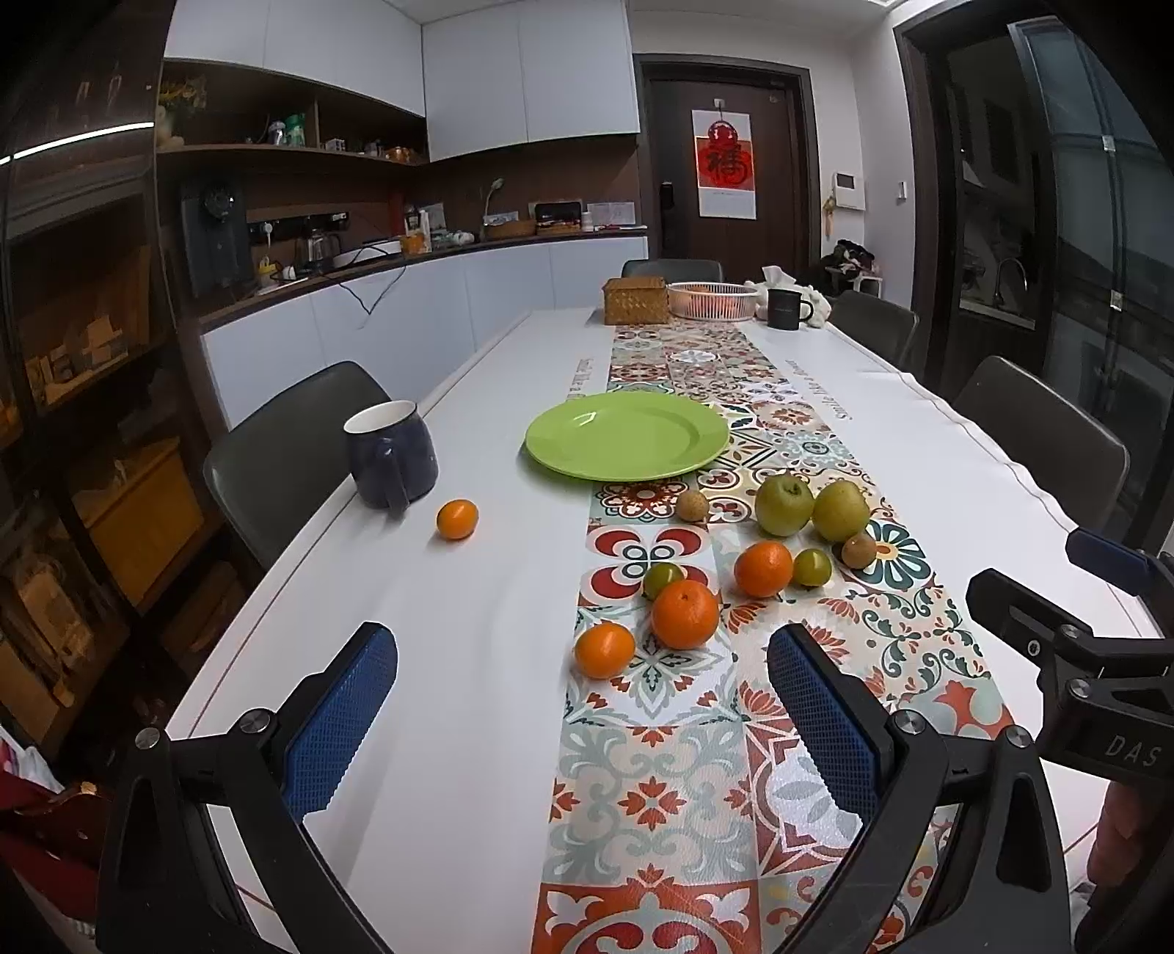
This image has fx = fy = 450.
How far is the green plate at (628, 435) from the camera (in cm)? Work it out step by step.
True size ~ 21.7 cm
Edges: (524, 436), (728, 436)
Size in pixels = 728 - 524 = 204 px
Distance from the camera = focal length * true size / size in pixels = 450 * 21.7 / 204 = 47.9 cm
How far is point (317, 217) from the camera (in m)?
1.32
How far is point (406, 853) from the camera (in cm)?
15.8
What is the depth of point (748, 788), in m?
0.18
